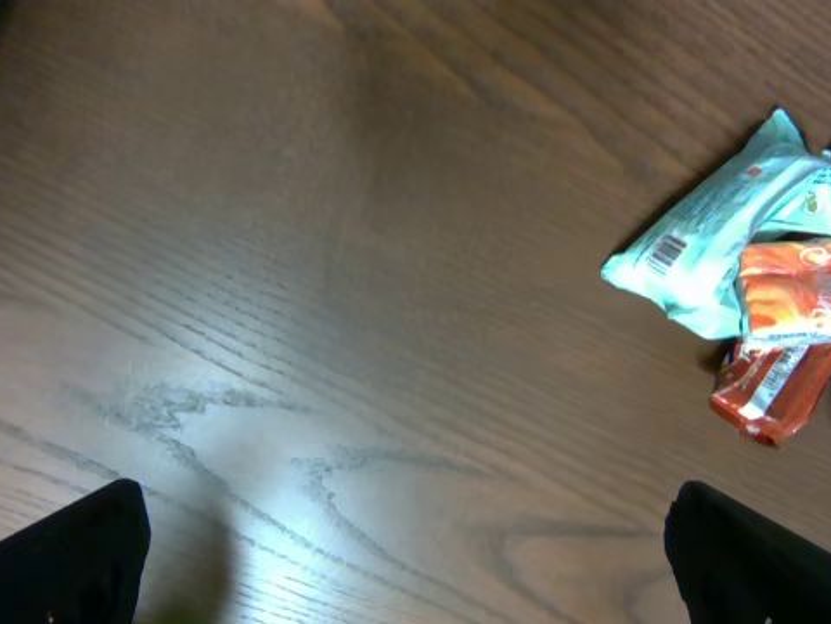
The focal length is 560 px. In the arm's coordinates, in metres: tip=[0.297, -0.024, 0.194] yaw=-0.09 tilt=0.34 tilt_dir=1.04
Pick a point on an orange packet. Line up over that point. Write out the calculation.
Orange packet: pixel (830, 292)
Where the gripper would land: (347, 318)
Error right in the image ≈ 0.223 m
Error up in the image ≈ 0.020 m
Image right, in the arm's axes = (cos(yaw), sin(yaw)) = (cos(-0.09), sin(-0.09)) = (0.996, -0.090)
Image up, in the arm's axes = (-sin(yaw), cos(yaw)) = (0.090, 0.996)
Move = error right · image right + error up · image up = 0.223 · (0.996, -0.090) + 0.020 · (0.090, 0.996) = (0.224, 0.000) m
Target = tip + move = (0.297, -0.024) + (0.224, 0.000) = (0.521, -0.024) m
Distance to move = √(0.224² + 0.000²) = 0.224 m
Lined up before moving (within 0.02 m)? 0.224 ≥ 0.02, so no
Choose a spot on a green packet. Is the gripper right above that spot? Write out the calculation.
Green packet: pixel (776, 193)
Where the gripper would land: (347, 318)
Error right in the image ≈ 0.199 m
Error up in the image ≈ 0.065 m
Image right, in the arm's axes = (cos(yaw), sin(yaw)) = (cos(-0.09), sin(-0.09)) = (0.996, -0.090)
Image up, in the arm's axes = (-sin(yaw), cos(yaw)) = (0.090, 0.996)
Move = error right · image right + error up · image up = 0.199 · (0.996, -0.090) + 0.065 · (0.090, 0.996) = (0.204, 0.047) m
Target = tip + move = (0.297, -0.024) + (0.204, 0.047) = (0.501, 0.023) m
Distance to move = √(0.204² + 0.047²) = 0.209 m
Lined up (within 0.02 m)? 0.209 ≥ 0.02, so no
